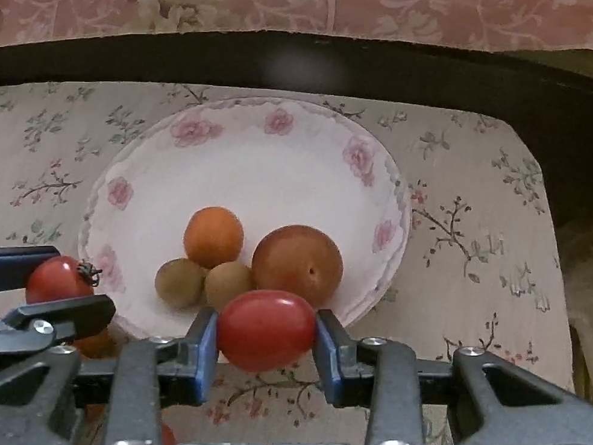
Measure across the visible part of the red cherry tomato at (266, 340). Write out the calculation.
True span ≈ 2.5 cm
Edges: (266, 290), (266, 369)
Span in the image = 369 − 290 = 79 px
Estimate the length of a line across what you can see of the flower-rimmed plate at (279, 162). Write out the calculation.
True span ≈ 18.0 cm
Edges: (83, 224), (408, 204)
Span in the image = √((408 − 83)² + (224 − 204)²) = 326 px
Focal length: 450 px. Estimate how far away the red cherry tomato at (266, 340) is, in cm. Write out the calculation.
Distance from the camera = focal length × true span ÷ span in the image = 450 × 2.5 ÷ 79 = 14.2 cm
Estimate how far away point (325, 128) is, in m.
0.283
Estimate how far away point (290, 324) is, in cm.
13.2
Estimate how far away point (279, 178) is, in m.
0.284
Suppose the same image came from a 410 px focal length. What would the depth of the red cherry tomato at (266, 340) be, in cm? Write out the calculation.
Distance from the camera = focal length × true span ÷ span in the image = 410 × 2.5 ÷ 79 = 13.0 cm
